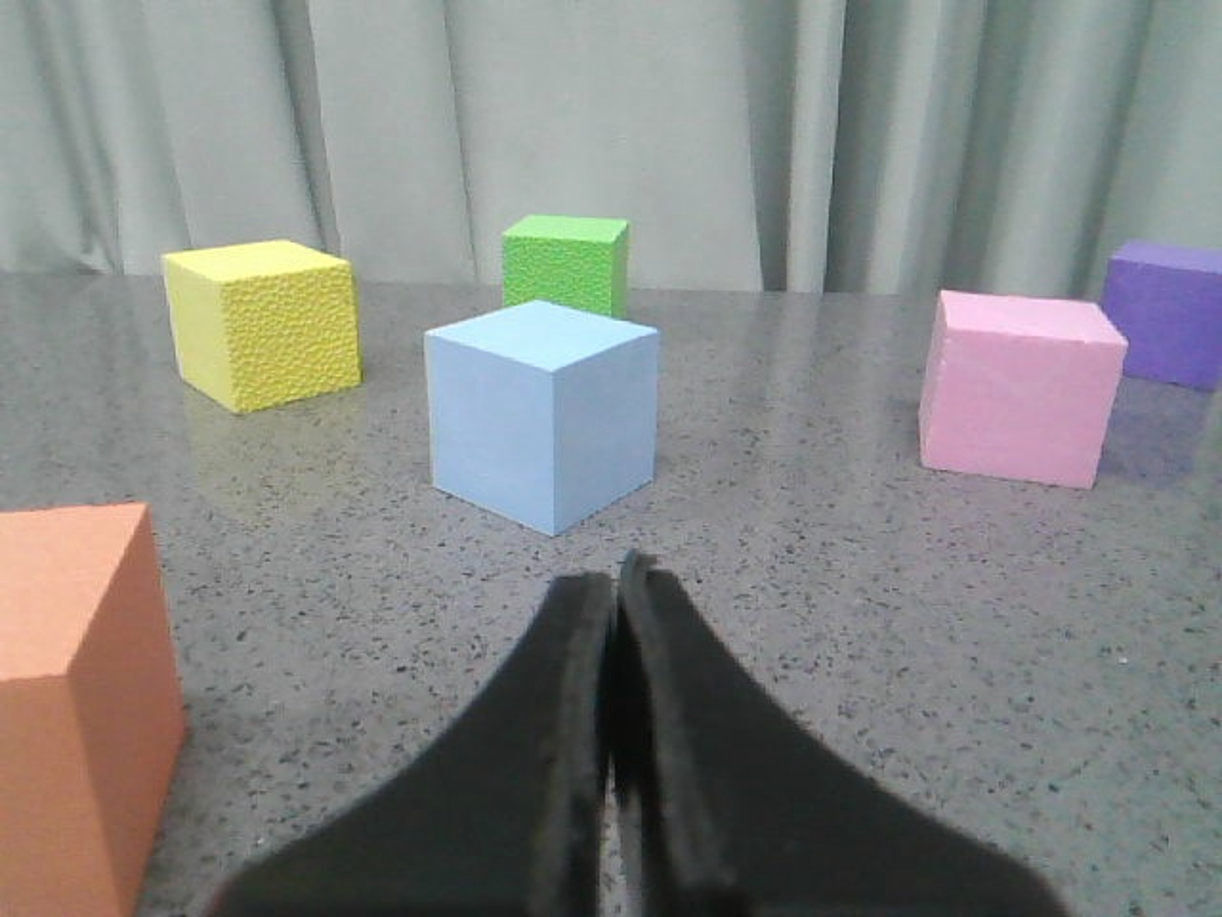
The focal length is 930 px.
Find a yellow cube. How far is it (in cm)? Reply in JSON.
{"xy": [260, 310], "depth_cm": 40.1}
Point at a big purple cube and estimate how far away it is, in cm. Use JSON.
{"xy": [1159, 287], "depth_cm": 47.1}
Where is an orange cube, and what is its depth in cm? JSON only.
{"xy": [90, 696], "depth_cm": 16.2}
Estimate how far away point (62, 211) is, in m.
0.629
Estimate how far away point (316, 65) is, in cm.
59.4
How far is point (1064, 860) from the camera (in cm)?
19.8
